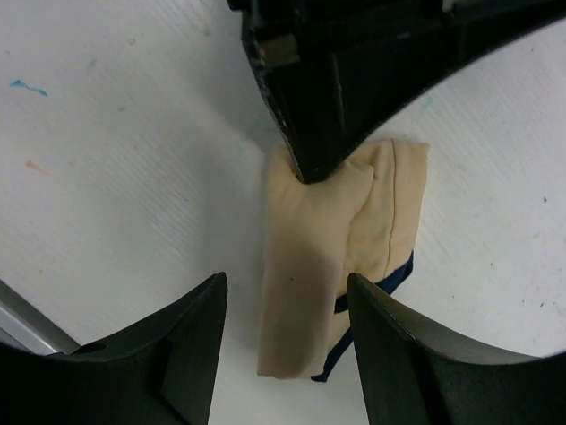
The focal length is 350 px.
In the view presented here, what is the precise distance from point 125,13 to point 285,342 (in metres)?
0.174

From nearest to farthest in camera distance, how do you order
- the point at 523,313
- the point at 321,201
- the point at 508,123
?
the point at 321,201 → the point at 508,123 → the point at 523,313

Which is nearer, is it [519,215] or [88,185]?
[88,185]

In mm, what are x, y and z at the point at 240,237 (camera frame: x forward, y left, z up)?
(189, 23, -13)

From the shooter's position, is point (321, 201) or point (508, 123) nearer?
point (321, 201)

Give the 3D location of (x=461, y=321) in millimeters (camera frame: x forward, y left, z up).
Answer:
(210, -109, -66)

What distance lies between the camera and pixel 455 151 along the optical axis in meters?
0.193

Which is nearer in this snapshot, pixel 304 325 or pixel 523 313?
pixel 304 325

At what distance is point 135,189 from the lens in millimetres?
180

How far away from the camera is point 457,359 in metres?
0.066

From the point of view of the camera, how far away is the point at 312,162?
0.154 m

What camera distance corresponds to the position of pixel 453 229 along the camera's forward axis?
20.0 cm

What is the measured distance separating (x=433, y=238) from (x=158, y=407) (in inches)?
6.68

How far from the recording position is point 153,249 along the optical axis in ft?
0.611

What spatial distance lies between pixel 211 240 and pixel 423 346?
0.134 m

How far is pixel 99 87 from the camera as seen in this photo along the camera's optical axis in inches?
6.74

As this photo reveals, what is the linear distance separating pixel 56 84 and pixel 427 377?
19.4 cm

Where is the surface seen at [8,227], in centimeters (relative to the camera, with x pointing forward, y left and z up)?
(17.8, 13.8, -0.7)

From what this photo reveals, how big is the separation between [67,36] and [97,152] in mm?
55

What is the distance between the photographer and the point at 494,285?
0.208 meters

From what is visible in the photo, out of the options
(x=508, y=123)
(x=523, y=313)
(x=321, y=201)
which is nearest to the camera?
(x=321, y=201)

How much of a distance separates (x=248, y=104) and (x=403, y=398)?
0.479 ft

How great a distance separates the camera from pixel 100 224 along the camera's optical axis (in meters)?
0.182
